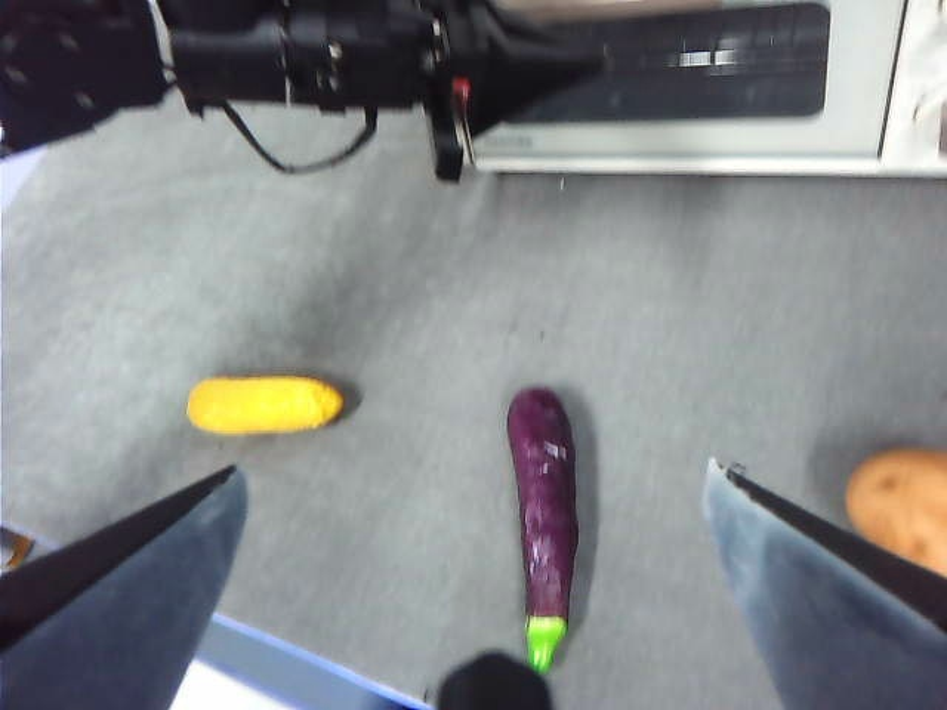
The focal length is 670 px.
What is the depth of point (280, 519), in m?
0.492
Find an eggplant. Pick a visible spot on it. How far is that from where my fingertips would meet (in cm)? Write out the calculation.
Where the fingertips would meet: pixel (484, 481), depth: about 13.4 cm
Eggplant: pixel (545, 497), depth: about 39.0 cm
Forward = object depth - fingertip depth = 39.0 - 13.4 = 25.6 cm
Right of the fingertips: about 3.5 cm
Down from the fingertips: about 5.9 cm
Straight-line distance = sqrt(forward^2 + right^2 + down^2) = sqrt(25.6^2 + 3.5^2 + 5.9^2) = 26.5 cm
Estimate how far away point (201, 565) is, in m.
0.106
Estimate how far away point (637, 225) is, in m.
0.498
